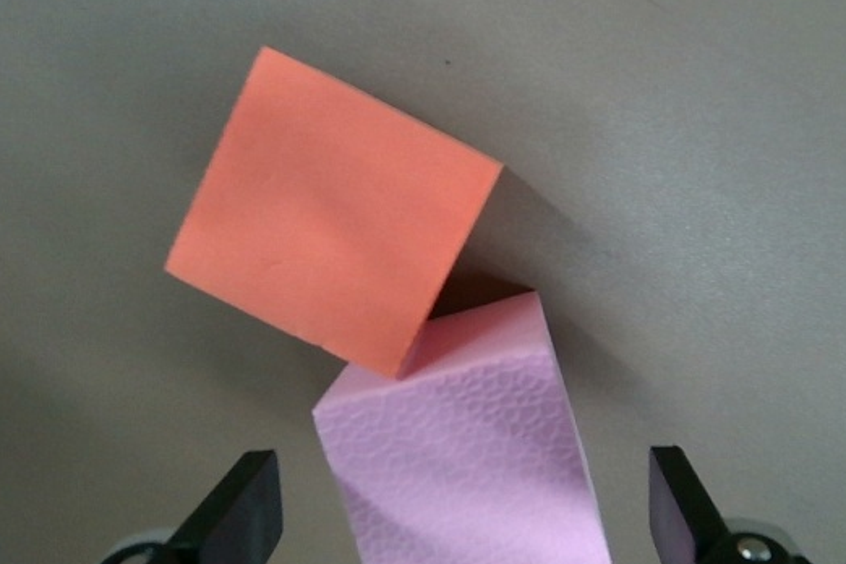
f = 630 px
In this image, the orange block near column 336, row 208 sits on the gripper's left.
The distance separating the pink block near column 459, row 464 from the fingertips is 1.7 centimeters.
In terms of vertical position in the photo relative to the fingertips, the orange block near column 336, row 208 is further up.
